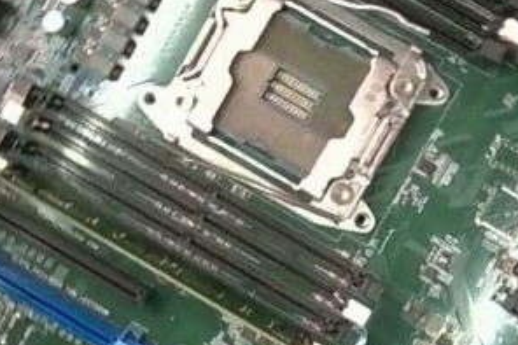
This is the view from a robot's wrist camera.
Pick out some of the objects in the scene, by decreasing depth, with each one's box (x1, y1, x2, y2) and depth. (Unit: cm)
1. black PCIe slot: [9, 145, 352, 343]; 26.9 cm
2. black PCIe slot: [44, 126, 341, 319]; 26.8 cm
3. black PCIe slot: [58, 102, 380, 303]; 26.6 cm

